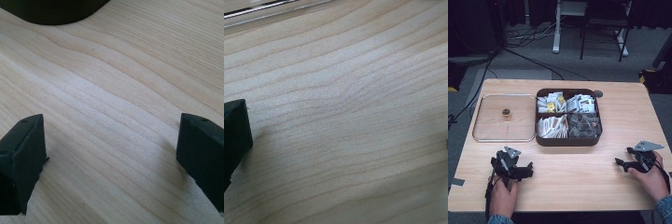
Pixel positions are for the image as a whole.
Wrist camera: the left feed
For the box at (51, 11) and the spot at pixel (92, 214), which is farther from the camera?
The box at (51, 11).
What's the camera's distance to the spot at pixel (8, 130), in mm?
~108mm.
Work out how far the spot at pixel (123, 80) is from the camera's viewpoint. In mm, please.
~131mm.
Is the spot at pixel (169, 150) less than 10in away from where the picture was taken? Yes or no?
Yes.
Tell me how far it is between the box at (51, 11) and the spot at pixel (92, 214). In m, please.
~0.135m.
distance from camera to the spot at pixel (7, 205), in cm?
~6.1cm.
